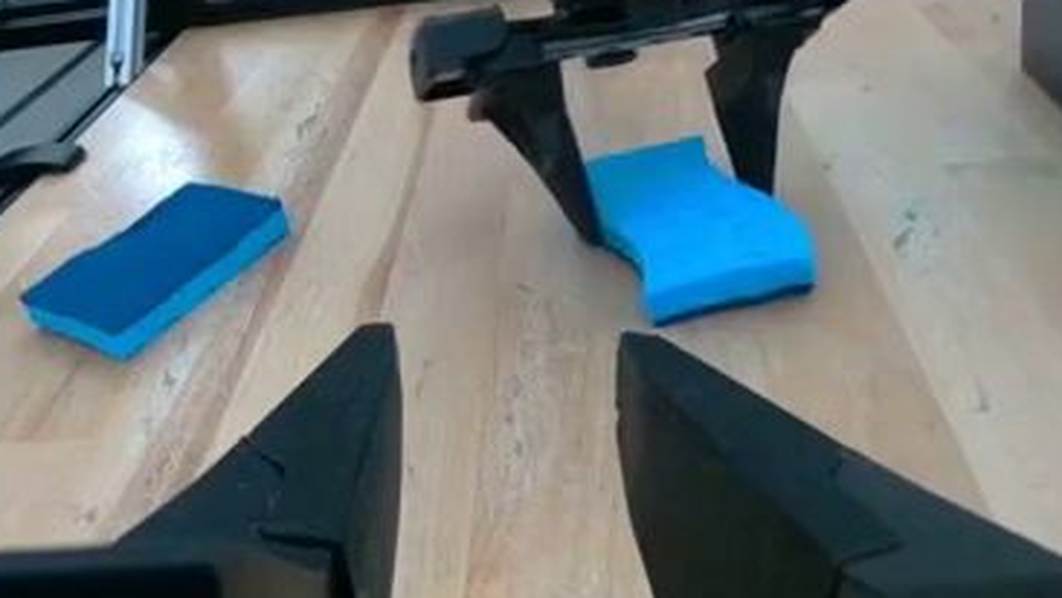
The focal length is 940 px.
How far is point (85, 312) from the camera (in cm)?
39.0
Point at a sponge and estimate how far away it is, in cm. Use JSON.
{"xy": [712, 245], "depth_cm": 34.3}
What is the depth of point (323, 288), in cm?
39.8
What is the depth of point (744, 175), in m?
0.380
